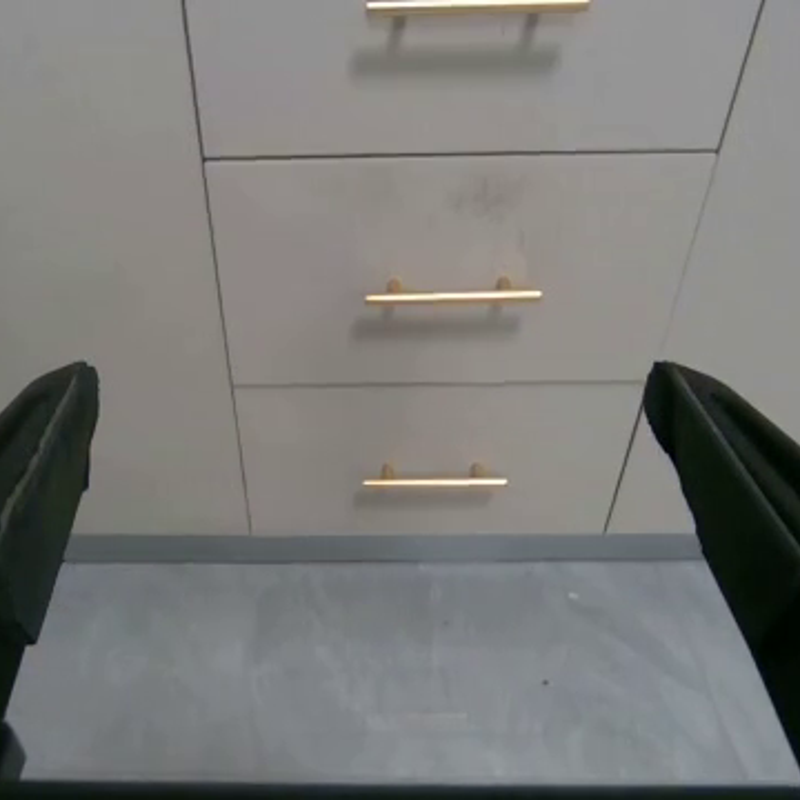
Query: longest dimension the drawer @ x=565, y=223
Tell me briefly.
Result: From one end to the other, the drawer @ x=565, y=223 is roughly 41.6cm.
